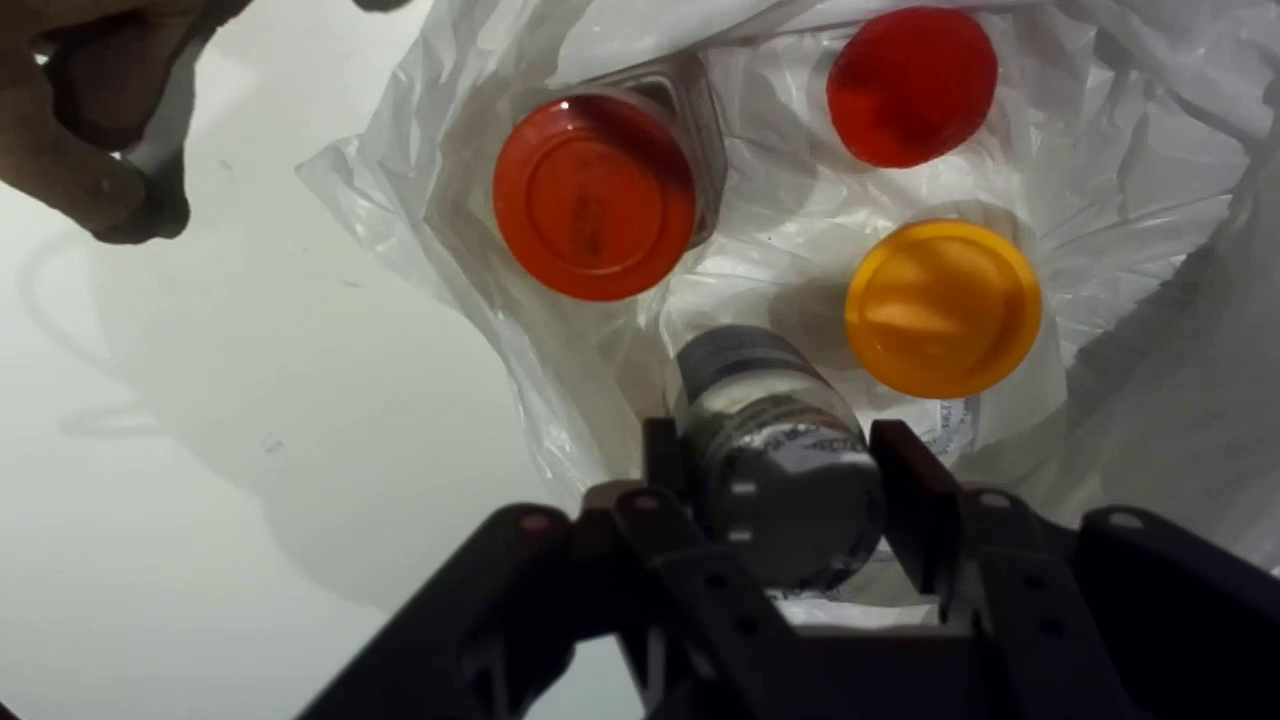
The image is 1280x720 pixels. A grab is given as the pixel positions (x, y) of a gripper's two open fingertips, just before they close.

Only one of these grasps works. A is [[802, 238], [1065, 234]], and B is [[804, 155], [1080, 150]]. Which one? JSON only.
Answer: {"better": "A", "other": "slips"}

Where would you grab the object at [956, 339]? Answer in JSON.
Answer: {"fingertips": [[815, 332], [1045, 223]]}

